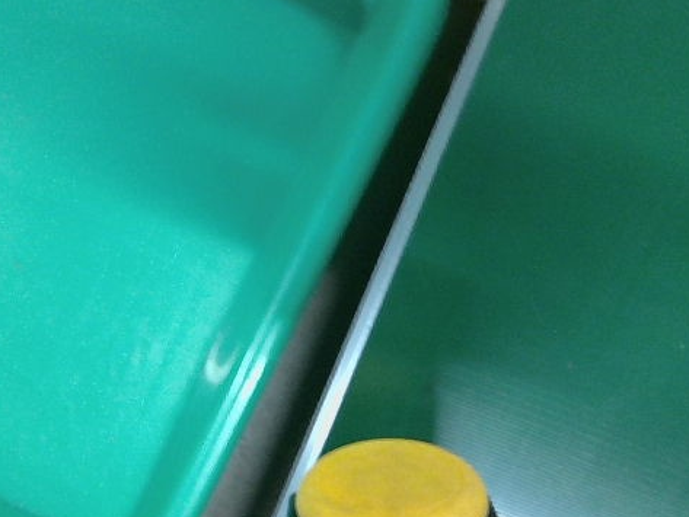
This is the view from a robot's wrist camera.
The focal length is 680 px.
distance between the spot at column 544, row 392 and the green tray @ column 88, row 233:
15.2 centimetres.
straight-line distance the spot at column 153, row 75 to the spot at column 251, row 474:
14.1 centimetres.
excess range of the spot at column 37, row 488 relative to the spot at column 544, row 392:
6.8 centimetres.
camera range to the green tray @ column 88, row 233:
22.4 centimetres.
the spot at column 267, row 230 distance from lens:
22.5 centimetres.
